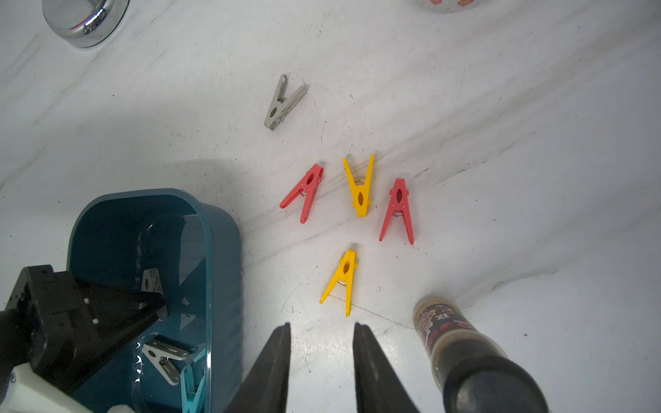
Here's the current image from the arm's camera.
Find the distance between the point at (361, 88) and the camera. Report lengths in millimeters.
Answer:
about 238 millimeters
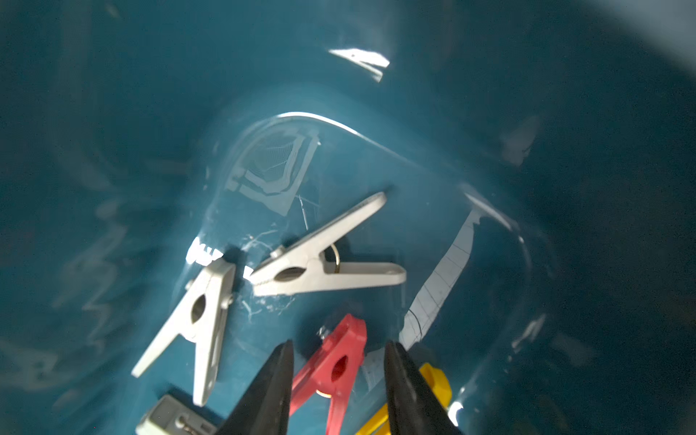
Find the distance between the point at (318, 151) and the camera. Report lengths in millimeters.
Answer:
about 89 millimeters
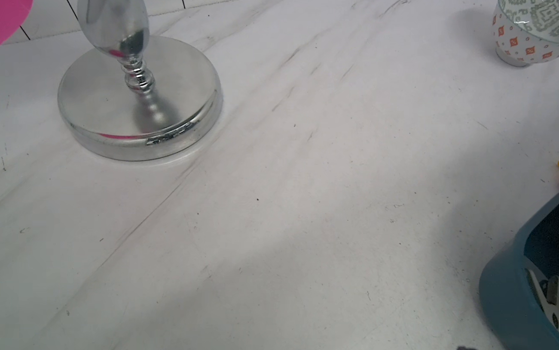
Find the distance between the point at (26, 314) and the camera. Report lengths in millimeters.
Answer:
about 206 millimeters
